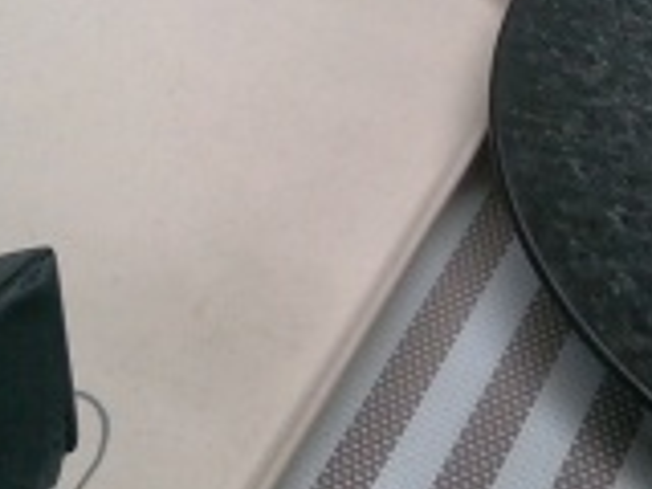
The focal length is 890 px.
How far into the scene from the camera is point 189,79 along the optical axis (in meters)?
0.254

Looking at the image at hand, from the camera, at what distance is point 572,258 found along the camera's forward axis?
7.36 inches

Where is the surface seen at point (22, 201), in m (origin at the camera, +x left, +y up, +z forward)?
(0.078, 0.011, 0.239)

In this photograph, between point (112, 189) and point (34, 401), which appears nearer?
point (34, 401)

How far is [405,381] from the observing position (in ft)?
0.665

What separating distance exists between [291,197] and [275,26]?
60 mm

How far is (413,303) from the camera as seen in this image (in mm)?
212

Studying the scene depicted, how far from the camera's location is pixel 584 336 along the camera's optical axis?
17.7 centimetres

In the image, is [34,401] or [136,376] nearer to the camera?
[34,401]

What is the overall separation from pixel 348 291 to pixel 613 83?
8.4 centimetres

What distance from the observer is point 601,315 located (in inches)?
7.06

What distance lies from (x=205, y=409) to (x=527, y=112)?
102mm

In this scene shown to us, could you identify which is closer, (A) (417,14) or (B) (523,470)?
(B) (523,470)

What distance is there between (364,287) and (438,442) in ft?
0.137

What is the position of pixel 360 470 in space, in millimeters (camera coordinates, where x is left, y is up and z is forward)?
(-8, -49, 194)

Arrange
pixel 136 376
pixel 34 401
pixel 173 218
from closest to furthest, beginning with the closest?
1. pixel 34 401
2. pixel 136 376
3. pixel 173 218

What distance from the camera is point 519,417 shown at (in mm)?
195

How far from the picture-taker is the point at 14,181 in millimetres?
243

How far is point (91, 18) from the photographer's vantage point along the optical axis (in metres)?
0.270

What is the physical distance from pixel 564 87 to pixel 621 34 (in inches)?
1.00

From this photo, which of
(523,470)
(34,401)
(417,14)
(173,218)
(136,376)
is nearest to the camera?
(34,401)

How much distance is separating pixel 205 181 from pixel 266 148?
1.8cm

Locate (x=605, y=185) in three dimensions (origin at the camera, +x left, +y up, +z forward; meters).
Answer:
(-0.065, 0.014, 0.200)
